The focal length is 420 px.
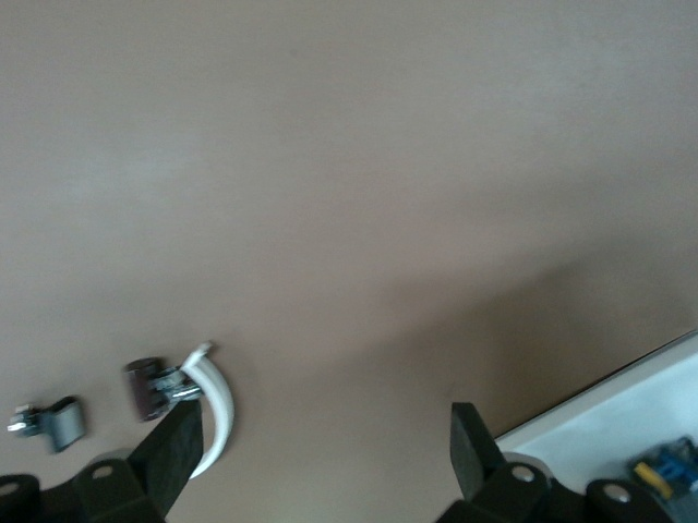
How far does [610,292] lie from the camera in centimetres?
44.6

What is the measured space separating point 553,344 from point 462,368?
4.00 inches

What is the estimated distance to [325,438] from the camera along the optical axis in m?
0.48

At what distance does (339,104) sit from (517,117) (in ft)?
0.57

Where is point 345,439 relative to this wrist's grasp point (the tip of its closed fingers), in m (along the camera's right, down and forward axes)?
(0.002, 0.135, 0.314)

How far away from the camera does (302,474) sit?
1.597ft

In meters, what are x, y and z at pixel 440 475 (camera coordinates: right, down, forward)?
(0.102, 0.244, 0.490)

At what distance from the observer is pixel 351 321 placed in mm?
449

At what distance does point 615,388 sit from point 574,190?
0.22 metres

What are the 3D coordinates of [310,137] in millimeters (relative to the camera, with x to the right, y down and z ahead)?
(-41, -125, 410)

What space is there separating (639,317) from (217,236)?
456mm

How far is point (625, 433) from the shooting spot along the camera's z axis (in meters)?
0.45

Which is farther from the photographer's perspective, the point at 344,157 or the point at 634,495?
the point at 344,157

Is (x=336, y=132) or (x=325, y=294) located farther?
(x=325, y=294)

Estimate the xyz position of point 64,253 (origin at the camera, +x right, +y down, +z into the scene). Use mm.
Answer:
(-295, -13, 431)

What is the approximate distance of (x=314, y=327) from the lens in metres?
0.45

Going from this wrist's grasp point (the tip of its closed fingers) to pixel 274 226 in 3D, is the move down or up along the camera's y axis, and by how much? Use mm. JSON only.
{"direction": "up", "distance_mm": 103}

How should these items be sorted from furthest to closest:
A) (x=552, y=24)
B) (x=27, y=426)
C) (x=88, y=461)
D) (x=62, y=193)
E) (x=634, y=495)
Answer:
(x=88, y=461)
(x=27, y=426)
(x=62, y=193)
(x=552, y=24)
(x=634, y=495)

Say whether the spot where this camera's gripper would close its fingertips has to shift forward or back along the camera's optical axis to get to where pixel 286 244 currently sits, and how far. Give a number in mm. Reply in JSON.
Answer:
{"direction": "forward", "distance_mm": 267}

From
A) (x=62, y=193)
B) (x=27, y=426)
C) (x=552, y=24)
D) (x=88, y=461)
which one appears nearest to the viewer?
(x=552, y=24)

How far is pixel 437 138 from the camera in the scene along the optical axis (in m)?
0.41

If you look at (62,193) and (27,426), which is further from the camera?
(27,426)

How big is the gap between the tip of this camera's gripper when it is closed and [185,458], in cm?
5.2

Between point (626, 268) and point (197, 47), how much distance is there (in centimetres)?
48.2

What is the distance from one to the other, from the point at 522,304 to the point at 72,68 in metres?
0.50

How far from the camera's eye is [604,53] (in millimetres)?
397

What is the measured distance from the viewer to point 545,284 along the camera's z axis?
44.3 centimetres
